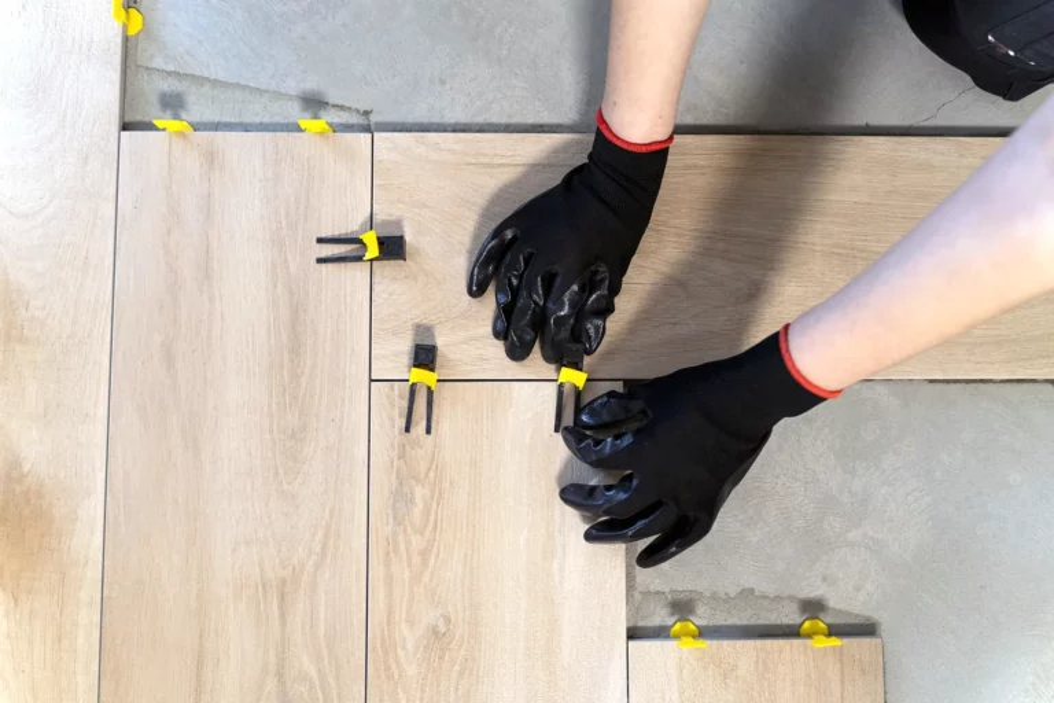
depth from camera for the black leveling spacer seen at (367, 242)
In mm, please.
Somewhere near 854 mm.

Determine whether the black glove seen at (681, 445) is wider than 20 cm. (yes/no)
no

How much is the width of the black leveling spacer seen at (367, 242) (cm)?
2 cm, roughly.

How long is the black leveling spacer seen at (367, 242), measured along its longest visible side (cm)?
7 cm, roughly.

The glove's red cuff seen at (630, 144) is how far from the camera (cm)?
Its depth is about 81 cm.

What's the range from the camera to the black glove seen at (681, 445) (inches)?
32 in.

